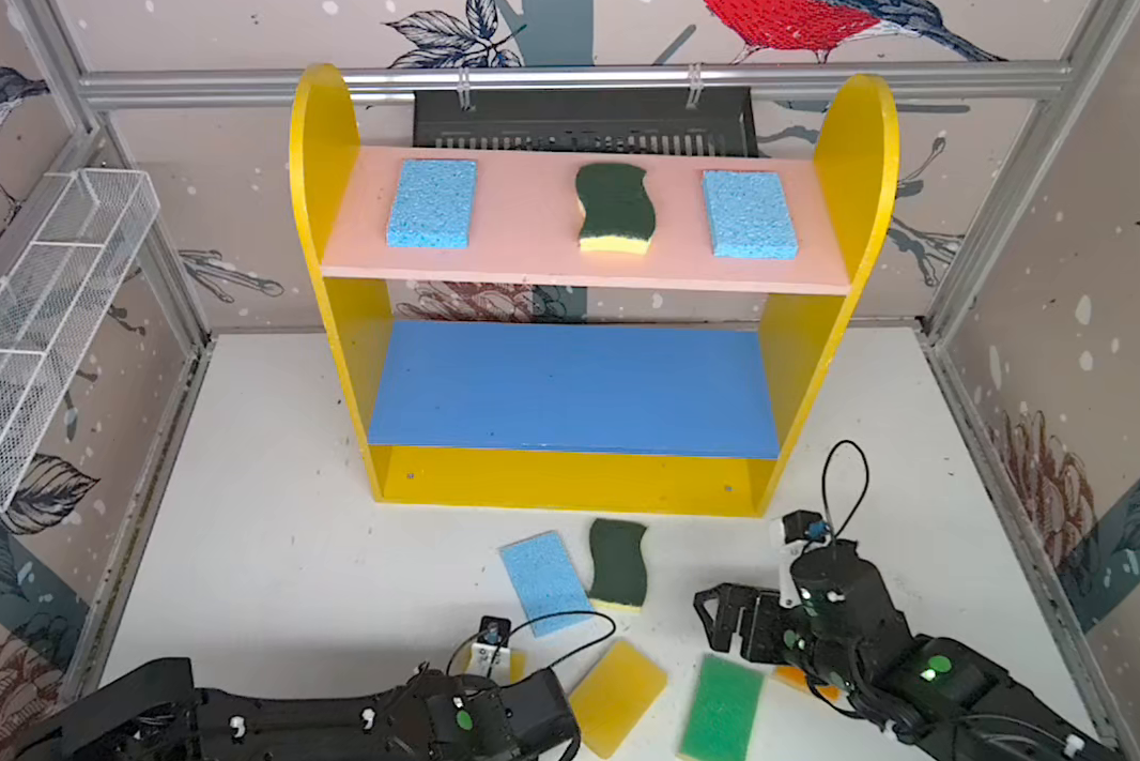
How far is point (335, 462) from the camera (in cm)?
107.9
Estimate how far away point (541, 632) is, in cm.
91.0
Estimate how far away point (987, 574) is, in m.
0.97
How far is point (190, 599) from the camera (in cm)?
94.3
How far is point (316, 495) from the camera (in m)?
1.05
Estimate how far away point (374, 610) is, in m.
0.95
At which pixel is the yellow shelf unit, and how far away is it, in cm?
(616, 413), 96.1 cm
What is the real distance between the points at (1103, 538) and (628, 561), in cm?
56.1
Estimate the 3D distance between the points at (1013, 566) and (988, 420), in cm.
26.6
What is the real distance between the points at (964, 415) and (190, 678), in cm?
113.0
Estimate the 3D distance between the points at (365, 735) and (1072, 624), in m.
0.91
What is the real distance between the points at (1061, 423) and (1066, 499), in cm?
9.6
